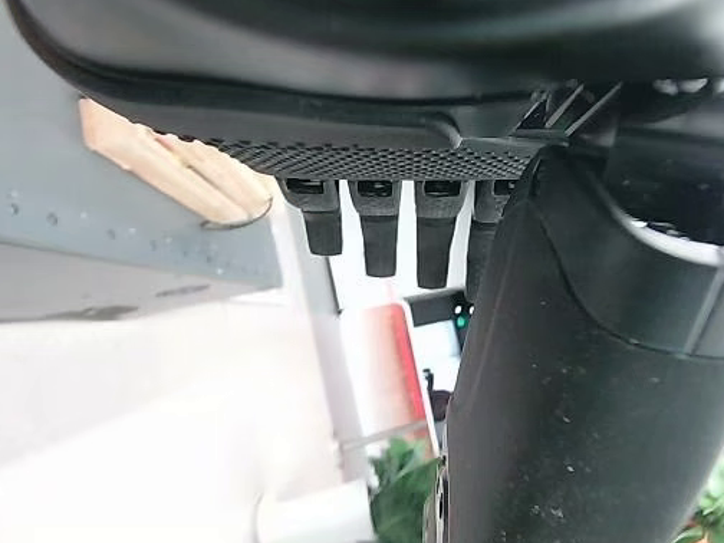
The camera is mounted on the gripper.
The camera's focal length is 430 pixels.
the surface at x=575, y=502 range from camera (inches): 2.4
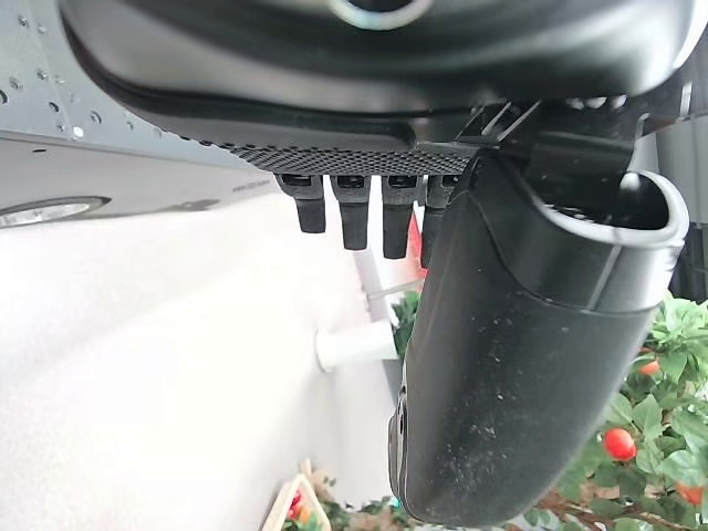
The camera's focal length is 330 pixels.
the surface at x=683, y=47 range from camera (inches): 1.7
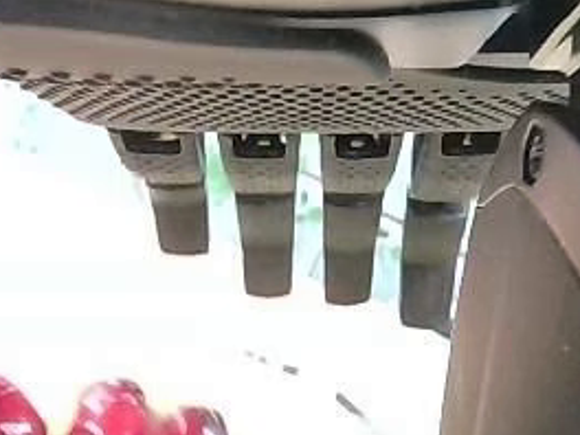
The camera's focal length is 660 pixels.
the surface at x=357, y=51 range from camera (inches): 2.6
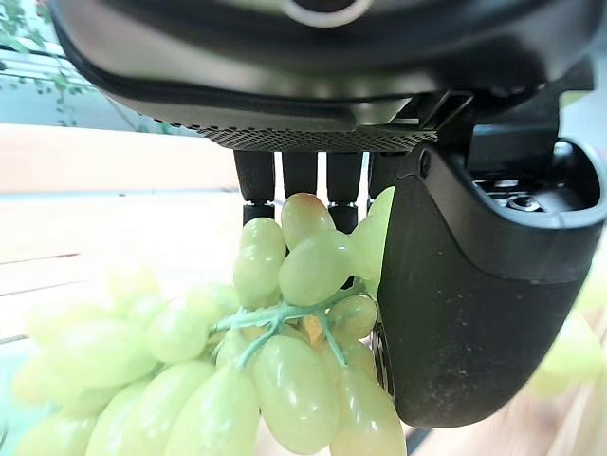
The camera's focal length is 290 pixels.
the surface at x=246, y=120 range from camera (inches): 2.4
